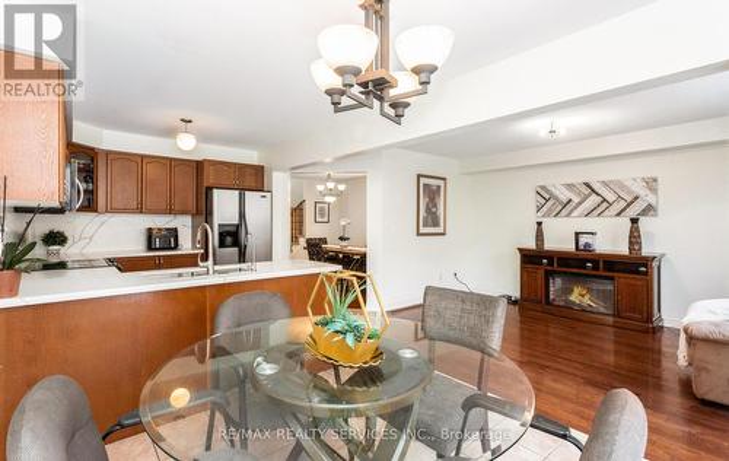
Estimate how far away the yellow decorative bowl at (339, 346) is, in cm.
142.4
